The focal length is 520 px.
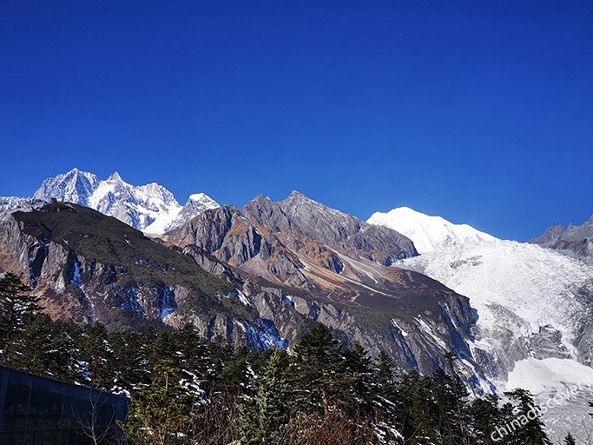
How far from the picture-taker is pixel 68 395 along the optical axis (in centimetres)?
2163

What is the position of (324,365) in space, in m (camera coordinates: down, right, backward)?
(11.47, 2.22, -41.33)

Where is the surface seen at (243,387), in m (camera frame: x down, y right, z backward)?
(15.53, -5.00, -48.54)

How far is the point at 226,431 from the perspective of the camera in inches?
735

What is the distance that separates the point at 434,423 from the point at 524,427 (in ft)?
31.4

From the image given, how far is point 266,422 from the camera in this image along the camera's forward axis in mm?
18721

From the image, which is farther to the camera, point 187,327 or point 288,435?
point 187,327

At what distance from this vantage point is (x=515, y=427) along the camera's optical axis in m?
57.8

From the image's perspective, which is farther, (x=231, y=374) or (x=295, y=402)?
(x=231, y=374)

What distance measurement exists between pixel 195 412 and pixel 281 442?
11.0 m

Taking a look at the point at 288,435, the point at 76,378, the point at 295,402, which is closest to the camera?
the point at 288,435

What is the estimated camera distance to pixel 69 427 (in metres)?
21.5

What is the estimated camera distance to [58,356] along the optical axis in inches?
1963

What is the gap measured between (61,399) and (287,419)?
9.38 metres

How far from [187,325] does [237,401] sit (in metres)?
24.9

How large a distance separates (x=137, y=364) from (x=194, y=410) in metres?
29.0

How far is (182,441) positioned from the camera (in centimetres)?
2112

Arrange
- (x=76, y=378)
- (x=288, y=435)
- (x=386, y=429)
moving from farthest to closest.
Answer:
1. (x=76, y=378)
2. (x=386, y=429)
3. (x=288, y=435)

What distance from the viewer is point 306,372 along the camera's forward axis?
4085 cm

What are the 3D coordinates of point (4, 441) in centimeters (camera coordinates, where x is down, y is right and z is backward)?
(754, -1002, -1761)

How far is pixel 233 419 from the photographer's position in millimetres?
19100

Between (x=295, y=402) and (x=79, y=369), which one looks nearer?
(x=295, y=402)

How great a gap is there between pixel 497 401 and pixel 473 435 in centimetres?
1130
